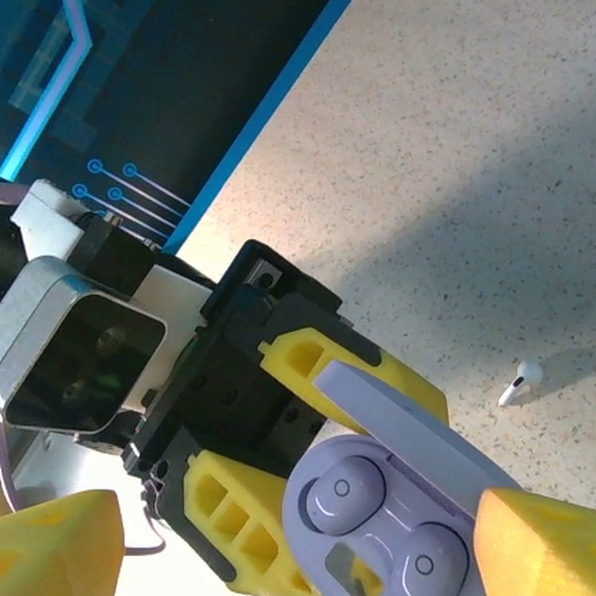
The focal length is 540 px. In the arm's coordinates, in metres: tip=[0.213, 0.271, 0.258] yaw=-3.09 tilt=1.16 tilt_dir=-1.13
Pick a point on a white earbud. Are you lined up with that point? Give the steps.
White earbud: at (530, 375)
Going straight down, the gripper lands at: (429, 545)
Offset right in the picture: about -0.026 m (measured in the arm's xy plane; from this camera angle, the point appears right of the landing spot)
Offset up in the picture: about 0.115 m
Picture right, in the arm's axes = (cos(yaw), sin(yaw)) = (cos(-3.09), sin(-3.09)) = (-0.999, -0.052)
Picture up, in the arm's axes = (-sin(yaw), cos(yaw)) = (0.052, -0.999)
Move = offset right * picture right + offset up * picture up = -0.026 * (-0.999, -0.052) + 0.115 * (0.052, -0.999) = (0.032, -0.114) m
Target = tip + move = (0.213, 0.271) + (0.032, -0.114) = (0.245, 0.157) m
Distance to move = sqrt(0.032^2 + (-0.114)^2) = 0.118 m
Lined up (within 0.02 m)? 0.118 >= 0.02, so no
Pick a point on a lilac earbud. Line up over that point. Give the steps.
Lilac earbud: at (346, 495)
Going straight down, the gripper lands at: (429, 545)
Offset right in the picture: about -0.017 m
Offset up in the picture: about 0.012 m
Picture right, in the arm's axes = (cos(yaw), sin(yaw)) = (cos(-3.09), sin(-3.09)) = (-0.999, -0.052)
Picture up, in the arm's axes = (-sin(yaw), cos(yaw)) = (0.052, -0.999)
Move = offset right * picture right + offset up * picture up = -0.017 * (-0.999, -0.052) + 0.012 * (0.052, -0.999) = (0.018, -0.011) m
Target = tip + move = (0.213, 0.271) + (0.018, -0.011) = (0.231, 0.260) m
Distance to move = sqrt(0.018^2 + (-0.011)^2) = 0.021 m
Lined up before the move (within 0.02 m)? 0.021 >= 0.02, so no
